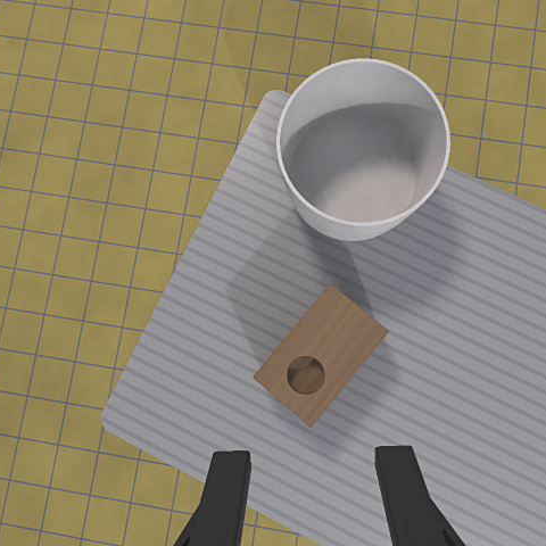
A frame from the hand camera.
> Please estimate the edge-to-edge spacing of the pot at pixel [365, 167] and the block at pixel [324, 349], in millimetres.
36
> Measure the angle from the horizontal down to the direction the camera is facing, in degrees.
82
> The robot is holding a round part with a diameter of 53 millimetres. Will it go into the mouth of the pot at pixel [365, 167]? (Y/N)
Y.
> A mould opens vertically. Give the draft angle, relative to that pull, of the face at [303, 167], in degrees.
90
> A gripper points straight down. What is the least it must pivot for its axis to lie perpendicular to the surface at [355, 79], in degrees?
89
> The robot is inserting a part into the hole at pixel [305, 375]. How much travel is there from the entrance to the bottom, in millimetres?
11
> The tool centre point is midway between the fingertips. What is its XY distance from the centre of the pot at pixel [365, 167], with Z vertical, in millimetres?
151
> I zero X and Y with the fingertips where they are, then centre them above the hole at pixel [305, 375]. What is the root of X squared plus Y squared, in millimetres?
7
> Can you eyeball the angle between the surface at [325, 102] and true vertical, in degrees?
2
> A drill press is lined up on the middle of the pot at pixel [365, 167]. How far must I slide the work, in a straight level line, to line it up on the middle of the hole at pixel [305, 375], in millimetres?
156
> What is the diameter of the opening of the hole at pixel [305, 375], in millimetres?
26
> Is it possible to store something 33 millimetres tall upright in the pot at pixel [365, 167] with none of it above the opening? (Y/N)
Y.
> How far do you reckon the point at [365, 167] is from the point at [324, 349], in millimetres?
149
